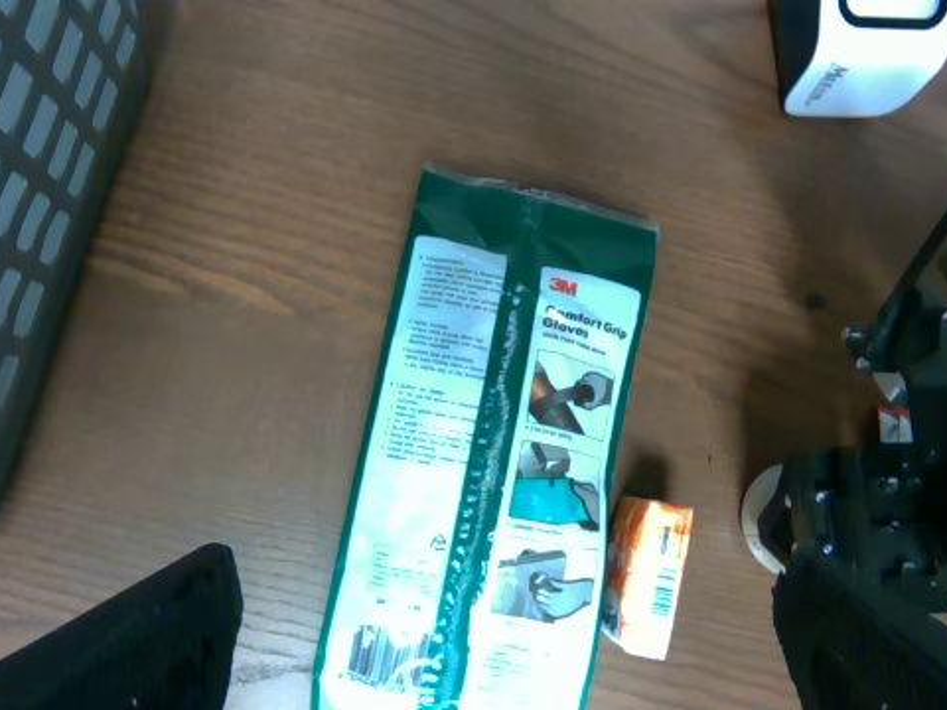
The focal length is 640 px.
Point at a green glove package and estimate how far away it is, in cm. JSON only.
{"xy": [462, 620], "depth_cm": 31.1}
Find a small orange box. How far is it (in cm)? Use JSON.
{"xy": [650, 523], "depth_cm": 32.3}
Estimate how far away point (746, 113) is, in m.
0.426
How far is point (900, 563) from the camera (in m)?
0.250
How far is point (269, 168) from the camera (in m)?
0.378
